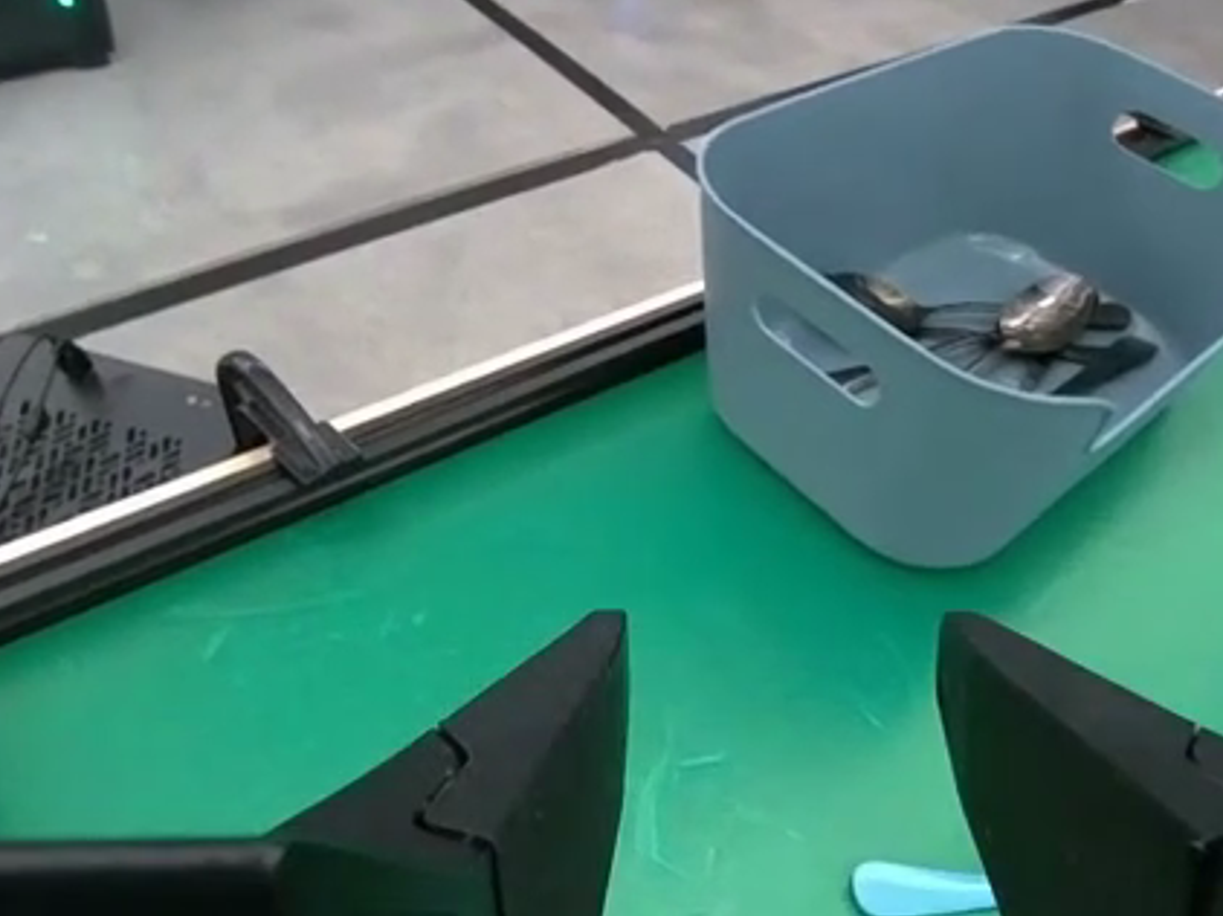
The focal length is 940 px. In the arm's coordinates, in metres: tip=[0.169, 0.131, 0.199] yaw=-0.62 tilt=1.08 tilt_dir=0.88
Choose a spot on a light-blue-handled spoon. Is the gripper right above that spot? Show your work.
Light-blue-handled spoon: at (899, 891)
Where the gripper would land: below the image
Gap right in the image: about 0.077 m
Gap up in the image: about 0.044 m
Image right, in the arm's axes = (cos(yaw), sin(yaw)) = (cos(-0.62), sin(-0.62)) = (0.814, -0.581)
Image up, in the arm's axes = (-sin(yaw), cos(yaw)) = (0.581, 0.814)
Move = gap right * image right + gap up * image up = 0.077 * (0.814, -0.581) + 0.044 * (0.581, 0.814) = (0.088, -0.009) m
Goal = tip + move = (0.169, 0.131) + (0.088, -0.009) = (0.257, 0.122) m
Length of the move = sqrt(0.088^2 + (-0.009)^2) = 0.088 m
Lined up (within 0.02 m)? 0.088 >= 0.02, so no
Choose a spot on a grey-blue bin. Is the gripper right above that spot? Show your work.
Grey-blue bin: at (943, 152)
Where the gripper would land: below the image
Gap right in the image: about 0.131 m
Gap up in the image: about 0.390 m
Image right, in the arm's axes = (cos(yaw), sin(yaw)) = (cos(-0.62), sin(-0.62)) = (0.814, -0.581)
Image up, in the arm's axes = (-sin(yaw), cos(yaw)) = (0.581, 0.814)
Move = gap right * image right + gap up * image up = 0.131 * (0.814, -0.581) + 0.390 * (0.581, 0.814) = (0.333, 0.241) m
Goal = tip + move = (0.169, 0.131) + (0.333, 0.241) = (0.502, 0.372) m
Length of the move = sqrt(0.333^2 + 0.241^2) = 0.411 m
Lined up (within 0.02 m)? 0.411 >= 0.02, so no
